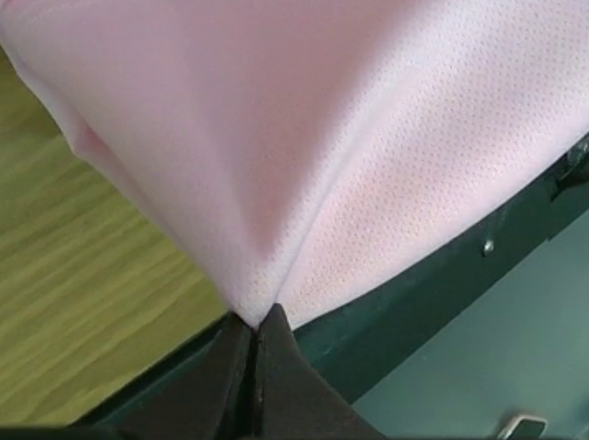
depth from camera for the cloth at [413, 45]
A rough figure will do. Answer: 142 mm
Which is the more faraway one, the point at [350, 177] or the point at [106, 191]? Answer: the point at [106, 191]
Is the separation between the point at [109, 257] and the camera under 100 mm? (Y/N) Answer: N
